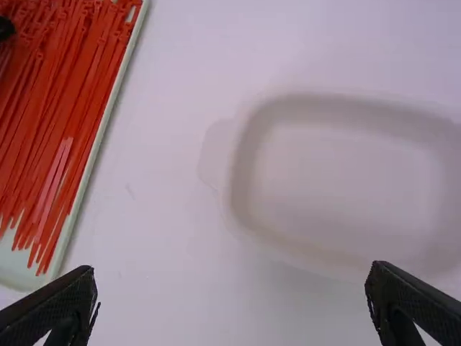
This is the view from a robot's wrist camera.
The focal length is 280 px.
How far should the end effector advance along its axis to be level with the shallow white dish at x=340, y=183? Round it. 16 cm more.
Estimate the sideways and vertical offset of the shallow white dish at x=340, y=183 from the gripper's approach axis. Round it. You'd move 10 cm to the right and 4 cm down.
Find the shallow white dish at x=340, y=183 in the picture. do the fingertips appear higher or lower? In the picture, the fingertips appear lower than the shallow white dish at x=340, y=183.
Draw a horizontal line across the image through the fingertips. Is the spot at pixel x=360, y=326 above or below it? In the image, the spot at pixel x=360, y=326 is below the fingertips.
